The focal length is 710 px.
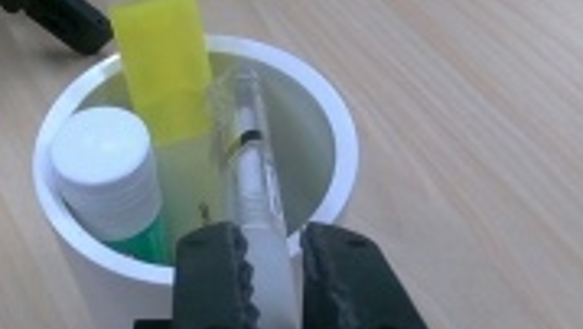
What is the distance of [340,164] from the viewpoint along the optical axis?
0.609 feet

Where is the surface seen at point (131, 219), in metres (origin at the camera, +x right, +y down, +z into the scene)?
(-0.042, 0.014, 0.180)

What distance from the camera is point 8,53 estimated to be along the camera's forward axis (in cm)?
34.7

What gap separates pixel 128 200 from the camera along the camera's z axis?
0.575 ft

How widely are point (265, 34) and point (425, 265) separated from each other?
0.487ft

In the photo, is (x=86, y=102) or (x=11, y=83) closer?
(x=86, y=102)

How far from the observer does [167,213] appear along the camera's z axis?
20.7 cm

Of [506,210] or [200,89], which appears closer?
[200,89]

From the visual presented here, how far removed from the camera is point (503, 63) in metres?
0.354

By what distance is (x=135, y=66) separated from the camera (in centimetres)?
19.6

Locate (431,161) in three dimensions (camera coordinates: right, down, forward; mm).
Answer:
(59, -1, 313)

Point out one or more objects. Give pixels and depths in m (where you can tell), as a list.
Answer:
- clear pen [258,219]
- white cup [89,268]: 0.171 m
- white-capped green tube [105,184]: 0.167 m
- yellow highlighter [164,79]: 0.198 m

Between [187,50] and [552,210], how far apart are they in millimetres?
175

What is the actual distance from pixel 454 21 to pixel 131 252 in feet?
0.787

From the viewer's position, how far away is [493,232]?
0.291 meters

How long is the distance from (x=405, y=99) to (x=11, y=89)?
185 mm

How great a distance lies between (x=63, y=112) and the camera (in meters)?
0.194

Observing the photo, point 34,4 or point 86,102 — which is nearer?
point 86,102
